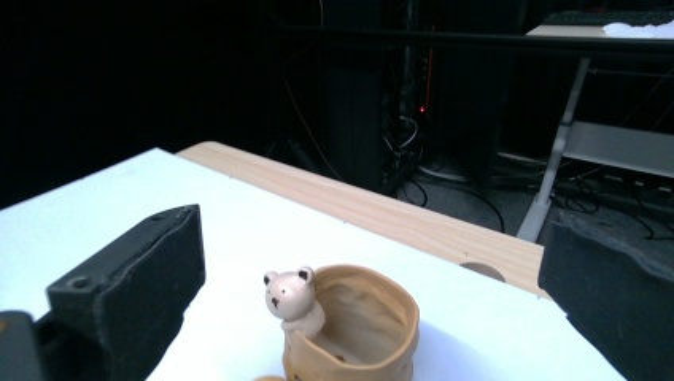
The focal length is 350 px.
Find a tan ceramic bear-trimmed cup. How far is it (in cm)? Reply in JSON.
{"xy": [350, 334], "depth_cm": 25.3}
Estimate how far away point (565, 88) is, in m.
1.467
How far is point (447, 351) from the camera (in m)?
0.252
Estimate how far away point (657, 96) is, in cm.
117.5
